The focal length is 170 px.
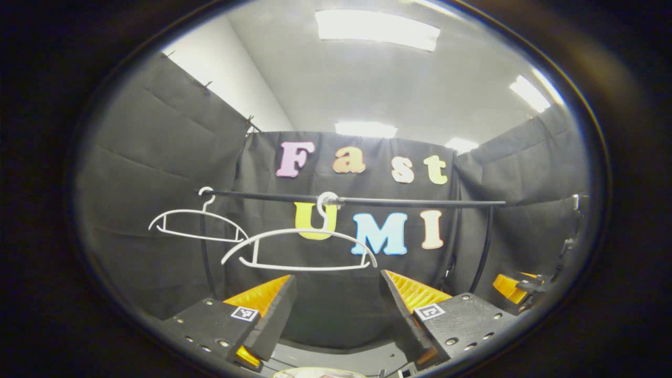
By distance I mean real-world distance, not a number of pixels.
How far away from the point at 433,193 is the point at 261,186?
1.538m

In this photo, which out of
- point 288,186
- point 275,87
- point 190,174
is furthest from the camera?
point 275,87

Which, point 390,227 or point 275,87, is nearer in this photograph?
point 390,227

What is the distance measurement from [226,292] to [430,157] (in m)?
2.406

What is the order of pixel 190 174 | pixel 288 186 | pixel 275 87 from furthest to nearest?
pixel 275 87
pixel 288 186
pixel 190 174

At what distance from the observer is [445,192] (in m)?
1.287

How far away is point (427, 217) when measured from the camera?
120.8 cm

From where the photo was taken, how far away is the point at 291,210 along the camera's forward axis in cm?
133.4

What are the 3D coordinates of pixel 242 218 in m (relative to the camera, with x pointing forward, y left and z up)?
(1.308, 0.811, -0.266)

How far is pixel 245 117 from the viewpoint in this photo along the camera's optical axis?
1.708m

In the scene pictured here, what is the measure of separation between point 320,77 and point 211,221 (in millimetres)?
2485

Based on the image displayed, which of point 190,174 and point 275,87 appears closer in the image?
point 190,174

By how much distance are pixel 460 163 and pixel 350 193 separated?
1.151 m

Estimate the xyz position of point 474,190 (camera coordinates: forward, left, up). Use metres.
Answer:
(1.078, -1.206, 0.008)

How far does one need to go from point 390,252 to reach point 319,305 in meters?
0.760

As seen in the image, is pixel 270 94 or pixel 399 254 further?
pixel 270 94

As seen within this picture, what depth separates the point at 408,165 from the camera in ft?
4.535

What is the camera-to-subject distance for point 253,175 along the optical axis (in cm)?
146.2

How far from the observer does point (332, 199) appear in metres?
0.444

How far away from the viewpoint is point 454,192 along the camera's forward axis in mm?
1255

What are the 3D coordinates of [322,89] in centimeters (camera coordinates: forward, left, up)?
(221.8, 20.1, 185.6)

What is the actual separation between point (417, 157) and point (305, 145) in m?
1.072

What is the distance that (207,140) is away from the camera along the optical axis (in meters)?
1.077
